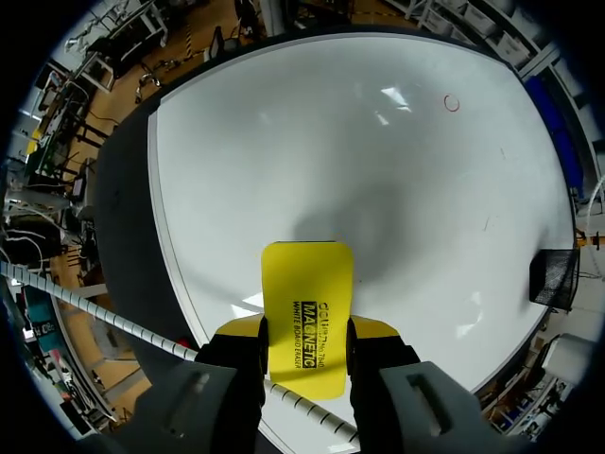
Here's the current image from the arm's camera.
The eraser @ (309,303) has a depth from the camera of 10.1 cm.
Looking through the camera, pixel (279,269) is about 10.2 cm away.
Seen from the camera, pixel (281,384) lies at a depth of 9.9 cm.
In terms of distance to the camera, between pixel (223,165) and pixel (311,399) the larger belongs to pixel (223,165).
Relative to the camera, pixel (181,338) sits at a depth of 16.7 cm.
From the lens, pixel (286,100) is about 17.3 cm away.
